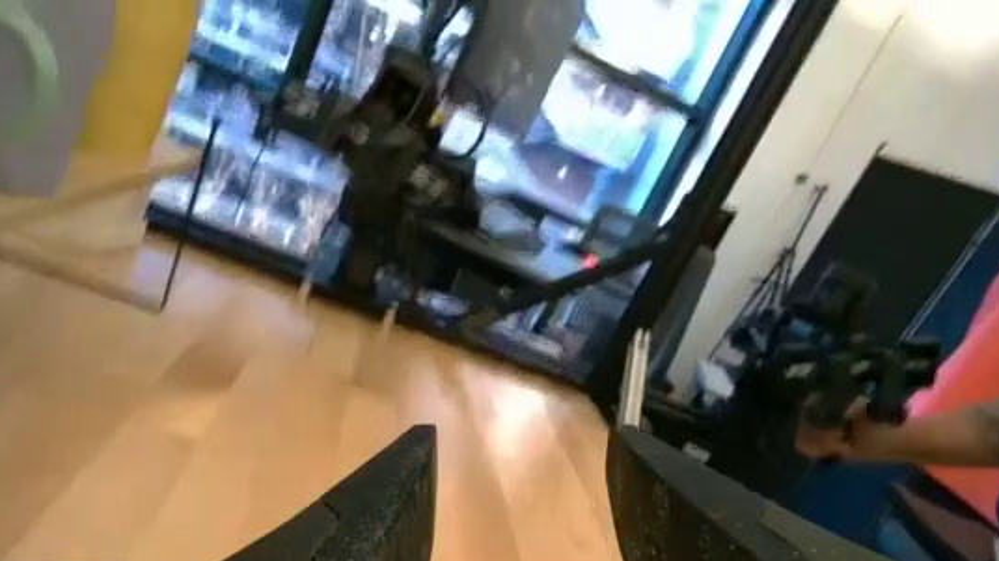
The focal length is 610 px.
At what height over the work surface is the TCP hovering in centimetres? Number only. 20.9
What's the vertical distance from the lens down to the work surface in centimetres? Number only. 25.5
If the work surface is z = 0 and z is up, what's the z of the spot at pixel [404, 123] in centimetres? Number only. 23.4
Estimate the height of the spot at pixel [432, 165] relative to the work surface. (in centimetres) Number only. 21.0
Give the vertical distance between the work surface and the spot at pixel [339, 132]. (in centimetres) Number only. 20.4
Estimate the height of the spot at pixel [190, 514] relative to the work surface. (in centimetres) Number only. 0.0
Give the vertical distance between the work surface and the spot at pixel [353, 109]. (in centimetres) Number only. 22.7
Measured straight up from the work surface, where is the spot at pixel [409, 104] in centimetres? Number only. 25.2
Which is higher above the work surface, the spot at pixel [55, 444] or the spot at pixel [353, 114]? spot at pixel [353, 114]
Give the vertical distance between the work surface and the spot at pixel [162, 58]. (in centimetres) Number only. 21.5
